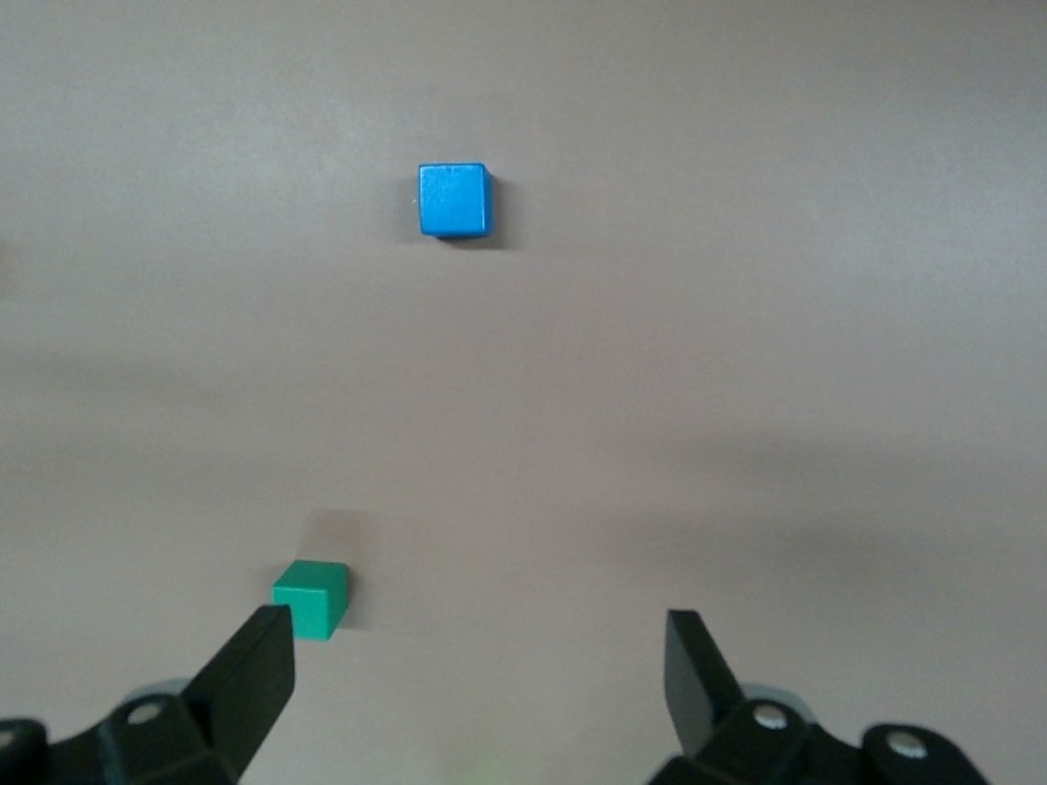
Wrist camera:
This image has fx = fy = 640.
Planning a pinch grasp on the green cube near (x=310, y=597): how wide is it? About 6.5 cm.
Given the blue block near (x=453, y=201) and the green cube near (x=310, y=597), return the one farther from the camera. The green cube is deeper.
